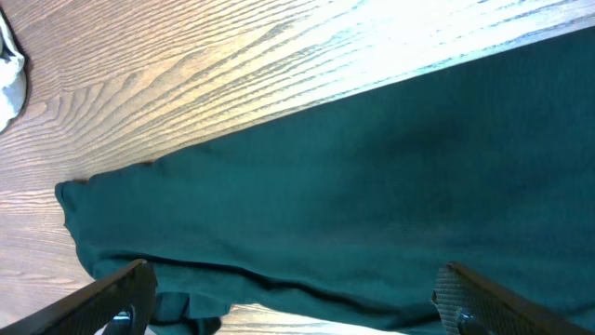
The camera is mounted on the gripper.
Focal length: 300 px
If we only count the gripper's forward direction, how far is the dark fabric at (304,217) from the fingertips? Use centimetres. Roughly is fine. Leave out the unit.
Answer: 16
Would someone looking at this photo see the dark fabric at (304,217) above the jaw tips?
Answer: yes
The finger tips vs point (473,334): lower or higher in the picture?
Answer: higher
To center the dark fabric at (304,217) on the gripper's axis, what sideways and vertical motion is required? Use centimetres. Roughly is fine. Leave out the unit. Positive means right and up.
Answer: [1, -9]
